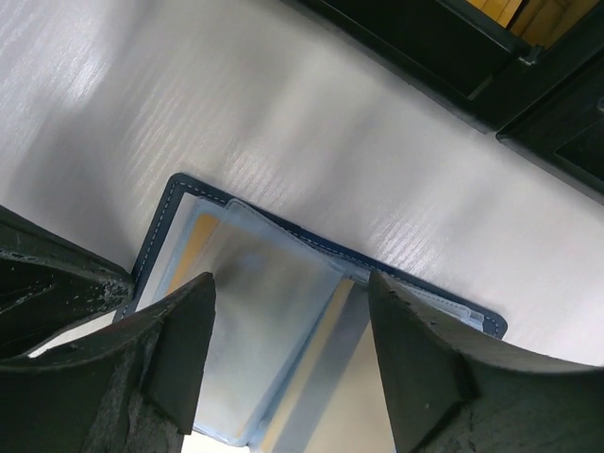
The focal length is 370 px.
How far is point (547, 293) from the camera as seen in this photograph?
16.1 cm

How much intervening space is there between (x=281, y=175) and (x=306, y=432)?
0.11 meters

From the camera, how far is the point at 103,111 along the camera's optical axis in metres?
0.15

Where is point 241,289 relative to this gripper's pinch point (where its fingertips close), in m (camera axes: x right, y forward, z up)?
(-0.022, 0.007, -0.005)

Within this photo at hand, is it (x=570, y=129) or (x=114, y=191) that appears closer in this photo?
(x=570, y=129)

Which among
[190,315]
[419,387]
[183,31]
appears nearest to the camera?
[419,387]

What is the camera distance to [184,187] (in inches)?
5.98

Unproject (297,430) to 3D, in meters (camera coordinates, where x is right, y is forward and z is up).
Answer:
(-0.002, 0.162, -0.089)

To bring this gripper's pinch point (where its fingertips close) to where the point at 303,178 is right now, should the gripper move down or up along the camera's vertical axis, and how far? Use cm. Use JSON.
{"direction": "up", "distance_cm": 4.1}

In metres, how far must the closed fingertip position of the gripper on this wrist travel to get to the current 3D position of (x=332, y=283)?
0.02

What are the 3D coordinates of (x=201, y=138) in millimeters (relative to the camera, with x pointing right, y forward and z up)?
(-41, 150, 37)

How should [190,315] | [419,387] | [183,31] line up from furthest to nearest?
1. [183,31]
2. [190,315]
3. [419,387]

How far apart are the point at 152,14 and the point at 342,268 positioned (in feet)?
0.41

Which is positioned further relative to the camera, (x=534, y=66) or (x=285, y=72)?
(x=285, y=72)

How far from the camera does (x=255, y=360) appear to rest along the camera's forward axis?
0.16 m

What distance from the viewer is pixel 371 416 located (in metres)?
0.16

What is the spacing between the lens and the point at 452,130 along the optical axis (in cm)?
15.0

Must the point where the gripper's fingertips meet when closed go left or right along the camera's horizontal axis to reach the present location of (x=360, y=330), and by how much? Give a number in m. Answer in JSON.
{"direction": "right", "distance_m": 0.028}

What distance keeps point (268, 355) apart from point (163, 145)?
98 millimetres

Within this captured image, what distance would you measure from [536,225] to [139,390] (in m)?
0.16

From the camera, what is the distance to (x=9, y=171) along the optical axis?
15.2 cm

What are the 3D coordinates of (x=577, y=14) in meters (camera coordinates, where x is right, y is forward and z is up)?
(0.072, 0.097, 0.057)

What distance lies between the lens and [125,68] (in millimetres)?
146

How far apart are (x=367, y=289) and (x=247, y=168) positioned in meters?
0.07

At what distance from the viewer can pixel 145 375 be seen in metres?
0.08

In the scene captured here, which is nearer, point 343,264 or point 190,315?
point 190,315

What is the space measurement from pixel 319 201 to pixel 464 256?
6.7 cm
